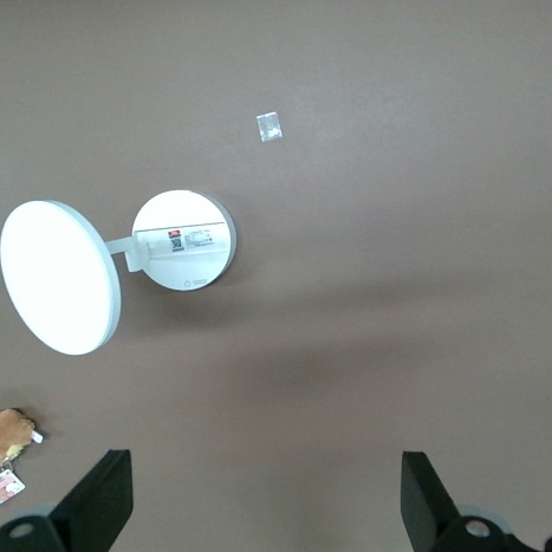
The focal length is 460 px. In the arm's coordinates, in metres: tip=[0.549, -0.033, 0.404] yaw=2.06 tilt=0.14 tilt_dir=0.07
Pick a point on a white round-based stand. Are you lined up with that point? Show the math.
White round-based stand: pixel (58, 266)
Going straight down, the gripper lands at: (308, 266)
Offset right in the image ≈ -0.173 m
Offset up in the image ≈ 0.043 m
Image right, in the arm's axes = (cos(yaw), sin(yaw)) = (cos(2.06), sin(2.06)) = (-0.470, 0.883)
Image up, in the arm's axes = (-sin(yaw), cos(yaw)) = (-0.883, -0.470)
Move = offset right × image right + offset up × image up = -0.173 × (-0.470, 0.883) + 0.043 × (-0.883, -0.470) = (0.043, -0.173) m
Target = tip + move = (0.549, -0.033) + (0.043, -0.173) = (0.592, -0.206) m
Length of the move = √(0.043² + (-0.173)²) = 0.178 m
Lined up (within 0.02 m)? 0.178 ≥ 0.02, so no
